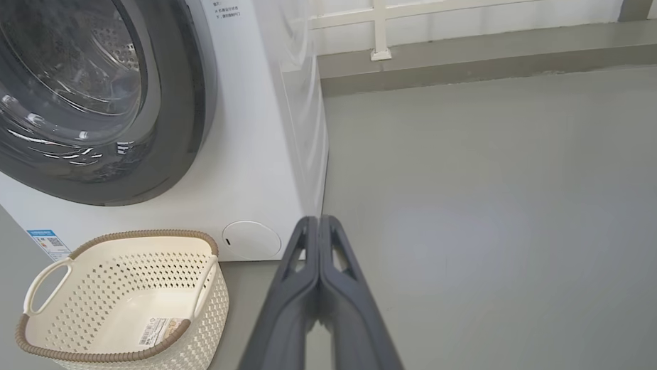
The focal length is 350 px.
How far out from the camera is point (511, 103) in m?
1.007

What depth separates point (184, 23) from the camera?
1.094 feet

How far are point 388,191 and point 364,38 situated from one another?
2.193ft

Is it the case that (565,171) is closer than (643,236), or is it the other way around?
(643,236)

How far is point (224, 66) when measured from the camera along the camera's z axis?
40.0cm

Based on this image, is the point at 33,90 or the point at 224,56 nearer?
the point at 224,56

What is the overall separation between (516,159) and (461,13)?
2.120 ft

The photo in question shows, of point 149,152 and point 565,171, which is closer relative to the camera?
point 149,152

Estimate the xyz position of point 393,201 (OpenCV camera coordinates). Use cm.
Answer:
(13.5, 3.5, 75.1)

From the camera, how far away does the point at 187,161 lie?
44.3 cm

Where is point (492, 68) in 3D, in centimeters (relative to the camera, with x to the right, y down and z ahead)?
(52.1, -37.0, 113.0)

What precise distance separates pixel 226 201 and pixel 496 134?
2.268 ft

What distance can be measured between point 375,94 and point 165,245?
2.780 ft

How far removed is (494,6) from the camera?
45.78 inches

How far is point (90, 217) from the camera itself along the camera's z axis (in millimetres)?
588

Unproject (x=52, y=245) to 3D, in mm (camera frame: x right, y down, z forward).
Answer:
(-548, 122, 657)

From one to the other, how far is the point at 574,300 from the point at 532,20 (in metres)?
1.034

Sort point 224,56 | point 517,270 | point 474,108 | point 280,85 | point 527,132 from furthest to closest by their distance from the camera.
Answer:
point 474,108 → point 527,132 → point 517,270 → point 280,85 → point 224,56

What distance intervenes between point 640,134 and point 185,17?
0.976m

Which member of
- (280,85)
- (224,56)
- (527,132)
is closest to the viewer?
(224,56)

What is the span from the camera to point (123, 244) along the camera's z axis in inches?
23.14

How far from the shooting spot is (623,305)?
1.687 feet

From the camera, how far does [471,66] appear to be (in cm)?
112.8
